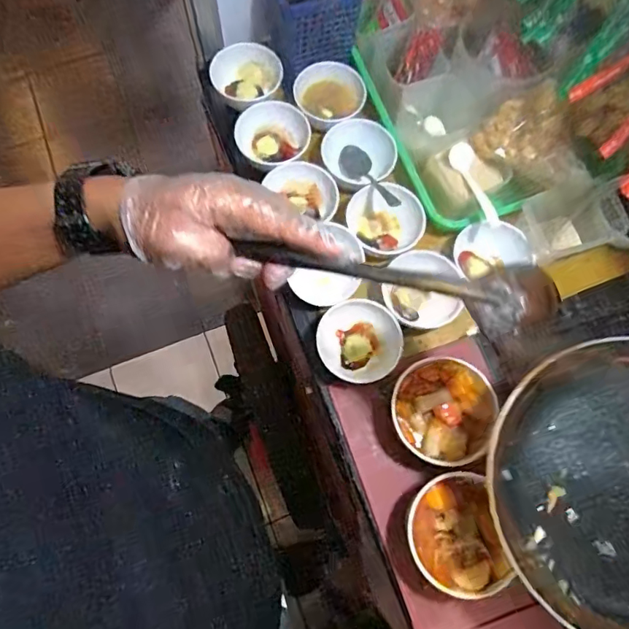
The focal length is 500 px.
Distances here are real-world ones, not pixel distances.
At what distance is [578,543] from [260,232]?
0.364m

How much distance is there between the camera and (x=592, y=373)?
436 millimetres

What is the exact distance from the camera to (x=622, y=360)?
1.420 ft

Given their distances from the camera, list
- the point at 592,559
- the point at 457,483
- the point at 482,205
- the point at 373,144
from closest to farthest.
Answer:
the point at 592,559, the point at 457,483, the point at 482,205, the point at 373,144

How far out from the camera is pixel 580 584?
40.4 centimetres

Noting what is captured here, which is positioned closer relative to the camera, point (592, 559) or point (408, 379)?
point (592, 559)

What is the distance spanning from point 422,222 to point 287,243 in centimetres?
30.3

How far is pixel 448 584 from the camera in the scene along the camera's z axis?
46.4 cm

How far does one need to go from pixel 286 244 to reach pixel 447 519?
31.9cm

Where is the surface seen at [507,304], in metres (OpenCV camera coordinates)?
(0.127, -0.006, 0.327)

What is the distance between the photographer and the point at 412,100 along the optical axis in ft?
2.244

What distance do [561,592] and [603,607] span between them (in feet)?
0.109

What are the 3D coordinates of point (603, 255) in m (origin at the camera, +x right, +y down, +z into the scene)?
(0.369, -0.075, 0.637)

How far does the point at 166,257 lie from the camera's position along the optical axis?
0.331 meters

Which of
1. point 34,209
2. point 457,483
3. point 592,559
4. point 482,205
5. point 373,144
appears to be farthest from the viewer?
point 373,144

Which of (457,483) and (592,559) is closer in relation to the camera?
(592,559)

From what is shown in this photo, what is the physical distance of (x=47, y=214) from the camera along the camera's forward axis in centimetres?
37.4

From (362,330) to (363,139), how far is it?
0.829ft

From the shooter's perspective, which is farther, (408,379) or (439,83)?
(439,83)

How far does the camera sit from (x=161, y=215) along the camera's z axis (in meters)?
0.322

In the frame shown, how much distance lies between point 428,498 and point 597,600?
0.152 meters

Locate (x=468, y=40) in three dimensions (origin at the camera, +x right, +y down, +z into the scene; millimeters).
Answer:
(198, -352, 640)

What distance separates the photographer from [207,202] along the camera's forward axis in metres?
0.327
